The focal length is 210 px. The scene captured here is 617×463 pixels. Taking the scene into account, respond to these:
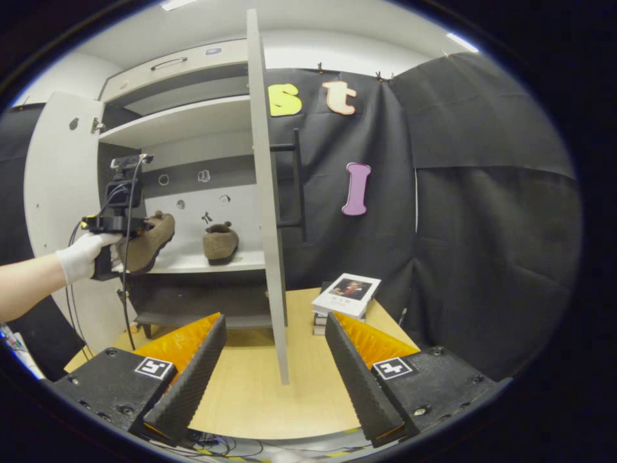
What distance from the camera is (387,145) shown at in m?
0.944

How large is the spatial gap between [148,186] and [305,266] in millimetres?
840

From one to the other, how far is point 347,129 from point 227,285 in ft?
3.272

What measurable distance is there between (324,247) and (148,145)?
948 mm

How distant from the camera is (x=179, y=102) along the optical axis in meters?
0.506

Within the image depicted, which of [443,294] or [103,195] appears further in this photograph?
[443,294]

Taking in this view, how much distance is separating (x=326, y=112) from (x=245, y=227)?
78.0 cm

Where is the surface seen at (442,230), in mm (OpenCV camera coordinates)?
(668, -10, 858)

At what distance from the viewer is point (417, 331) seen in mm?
1016

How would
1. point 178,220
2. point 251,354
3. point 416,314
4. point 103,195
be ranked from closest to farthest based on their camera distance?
point 103,195, point 251,354, point 178,220, point 416,314

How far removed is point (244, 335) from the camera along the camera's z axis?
2.024ft

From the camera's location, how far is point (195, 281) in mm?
699

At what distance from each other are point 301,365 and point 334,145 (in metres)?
1.046

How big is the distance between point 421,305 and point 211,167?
4.375ft

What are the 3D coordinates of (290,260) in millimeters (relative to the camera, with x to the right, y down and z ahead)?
(-85, 164, 1006)

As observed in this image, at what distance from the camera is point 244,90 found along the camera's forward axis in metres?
0.562

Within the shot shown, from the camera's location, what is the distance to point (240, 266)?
0.460m

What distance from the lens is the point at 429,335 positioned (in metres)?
0.912

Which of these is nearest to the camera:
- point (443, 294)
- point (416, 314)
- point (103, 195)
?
point (103, 195)

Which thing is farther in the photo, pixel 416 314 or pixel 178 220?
pixel 416 314

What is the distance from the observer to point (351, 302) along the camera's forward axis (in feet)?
2.215

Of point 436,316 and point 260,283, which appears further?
point 436,316

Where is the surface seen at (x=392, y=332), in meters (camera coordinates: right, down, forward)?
(0.312, 0.393, 0.600)
